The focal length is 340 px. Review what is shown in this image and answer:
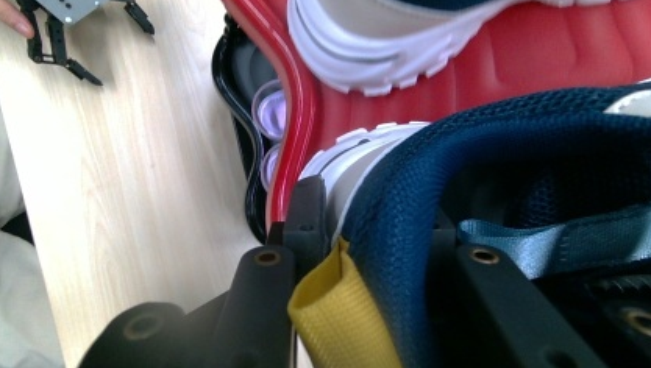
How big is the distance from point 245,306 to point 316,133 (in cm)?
14.1

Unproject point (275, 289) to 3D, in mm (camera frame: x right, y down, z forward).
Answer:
(-10, 20, 65)

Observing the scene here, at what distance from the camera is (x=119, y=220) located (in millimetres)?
439

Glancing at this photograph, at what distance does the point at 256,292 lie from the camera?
0.210ft

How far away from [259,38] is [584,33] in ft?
0.549

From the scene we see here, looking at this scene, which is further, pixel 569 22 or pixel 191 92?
pixel 191 92

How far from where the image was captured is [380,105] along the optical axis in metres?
0.185

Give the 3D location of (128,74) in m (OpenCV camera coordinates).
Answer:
(-0.263, -0.147, 0.449)

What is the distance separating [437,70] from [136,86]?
0.420m

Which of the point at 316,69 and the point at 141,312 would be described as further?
the point at 316,69

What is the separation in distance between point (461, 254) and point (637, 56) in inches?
6.79

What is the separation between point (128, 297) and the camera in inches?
17.26

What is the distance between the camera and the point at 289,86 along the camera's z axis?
190 mm

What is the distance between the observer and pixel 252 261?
73 millimetres

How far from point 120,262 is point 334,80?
1.333 feet

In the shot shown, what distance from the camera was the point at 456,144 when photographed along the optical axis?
86 mm

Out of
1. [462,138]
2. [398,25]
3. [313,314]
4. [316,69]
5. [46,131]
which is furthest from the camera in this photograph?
[46,131]

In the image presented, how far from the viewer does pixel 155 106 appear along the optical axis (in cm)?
45.6

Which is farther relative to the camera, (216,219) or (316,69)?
(216,219)

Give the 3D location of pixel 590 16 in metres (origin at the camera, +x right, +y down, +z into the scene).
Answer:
(0.131, -0.083, 0.167)

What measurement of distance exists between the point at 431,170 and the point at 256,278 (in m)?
0.048

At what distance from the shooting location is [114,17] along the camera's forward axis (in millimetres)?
447

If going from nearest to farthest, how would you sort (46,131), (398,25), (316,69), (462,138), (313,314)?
(313,314)
(462,138)
(398,25)
(316,69)
(46,131)
